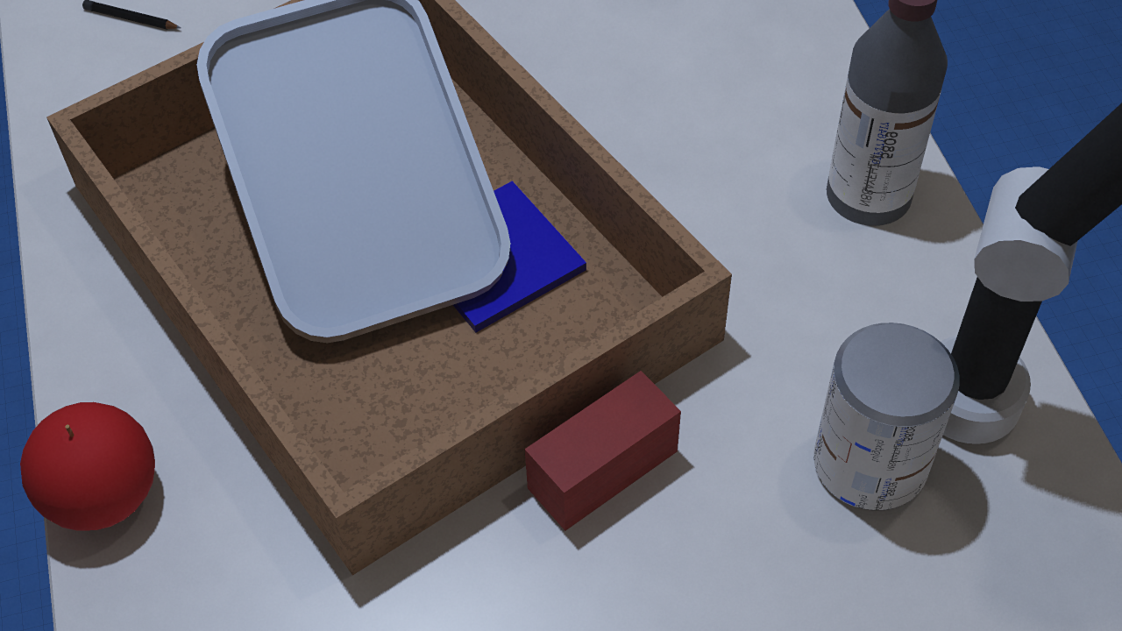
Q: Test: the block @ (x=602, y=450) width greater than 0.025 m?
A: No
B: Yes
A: B
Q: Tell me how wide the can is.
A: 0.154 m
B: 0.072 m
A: B
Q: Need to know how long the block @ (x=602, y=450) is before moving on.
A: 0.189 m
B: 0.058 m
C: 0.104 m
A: C
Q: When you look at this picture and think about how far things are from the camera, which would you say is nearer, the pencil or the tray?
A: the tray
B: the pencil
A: A
